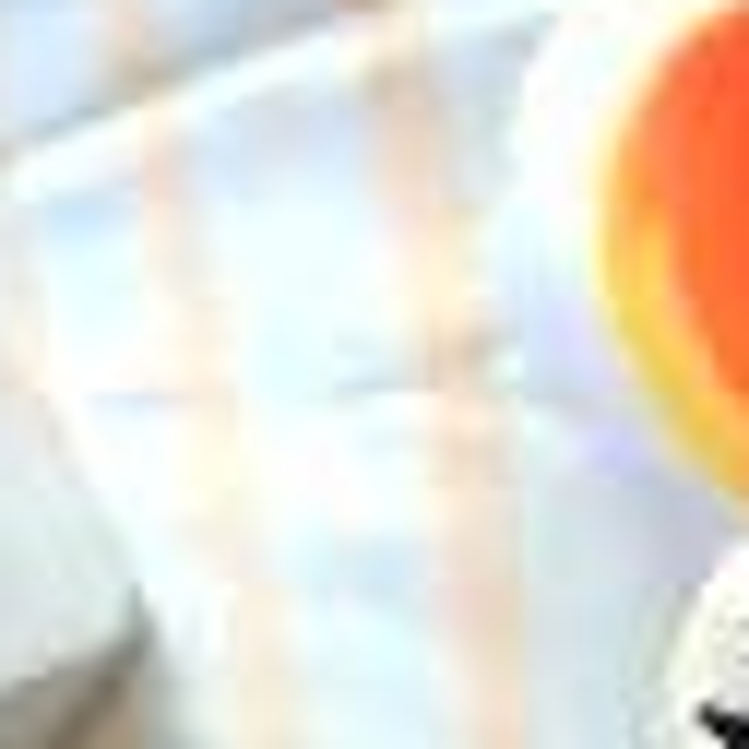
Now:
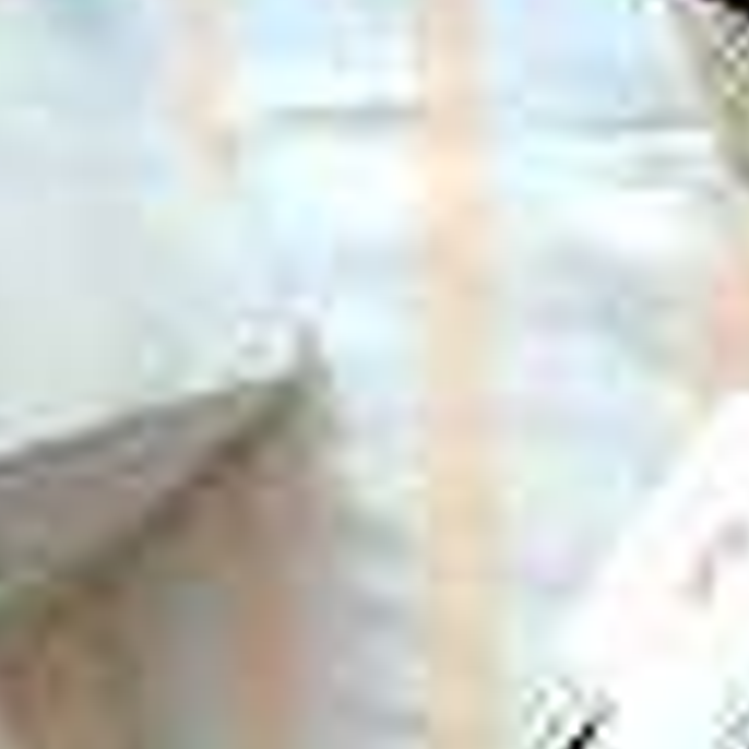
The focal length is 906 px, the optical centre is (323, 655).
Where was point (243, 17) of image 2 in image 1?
[56, 301]
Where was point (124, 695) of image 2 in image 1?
out of view
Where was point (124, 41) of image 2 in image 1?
out of view
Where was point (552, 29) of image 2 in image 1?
[286, 305]
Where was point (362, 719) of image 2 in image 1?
out of view
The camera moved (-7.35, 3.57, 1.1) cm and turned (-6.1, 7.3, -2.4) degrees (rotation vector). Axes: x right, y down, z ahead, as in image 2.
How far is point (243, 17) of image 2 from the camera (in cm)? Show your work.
In image 1: (56, 301)
Lens distortion: too large to triangulate
Depth by eye ~ 19.1 cm
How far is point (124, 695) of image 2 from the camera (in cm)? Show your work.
In image 1: out of view, so can't triangulate
Depth by eye ~ 31.5 cm
